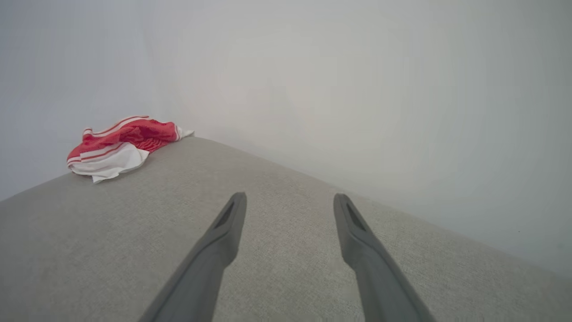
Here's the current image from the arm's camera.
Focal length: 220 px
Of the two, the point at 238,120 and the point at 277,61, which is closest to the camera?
The point at 277,61.
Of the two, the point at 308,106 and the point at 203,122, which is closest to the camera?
The point at 308,106.
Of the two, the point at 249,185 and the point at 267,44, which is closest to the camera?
The point at 249,185.
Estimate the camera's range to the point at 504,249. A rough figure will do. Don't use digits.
Forty centimetres.
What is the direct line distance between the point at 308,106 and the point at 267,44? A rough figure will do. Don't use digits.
Seventeen centimetres.
